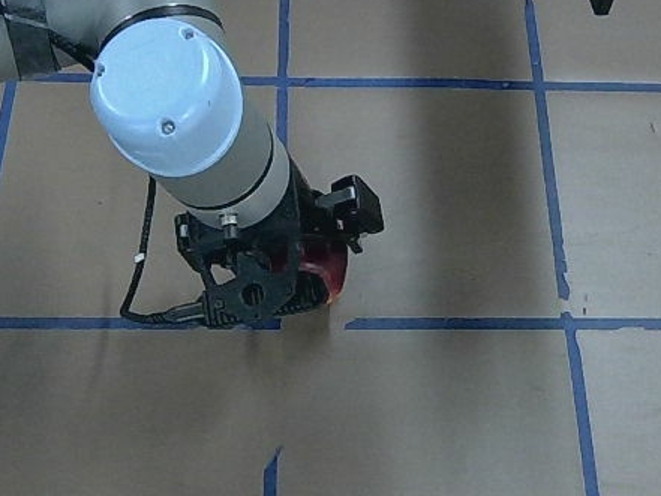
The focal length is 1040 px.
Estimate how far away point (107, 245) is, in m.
0.881
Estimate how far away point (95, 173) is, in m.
0.913
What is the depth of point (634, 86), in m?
0.986
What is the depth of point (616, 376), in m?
0.844
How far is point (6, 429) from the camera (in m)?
0.799
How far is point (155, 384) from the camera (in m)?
0.827
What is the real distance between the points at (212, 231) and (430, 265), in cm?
26.8
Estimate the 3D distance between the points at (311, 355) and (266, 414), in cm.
5.8
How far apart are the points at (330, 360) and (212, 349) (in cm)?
9.5
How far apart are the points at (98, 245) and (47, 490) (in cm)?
20.4
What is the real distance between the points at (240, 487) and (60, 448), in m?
0.141
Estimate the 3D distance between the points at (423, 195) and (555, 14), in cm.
24.8
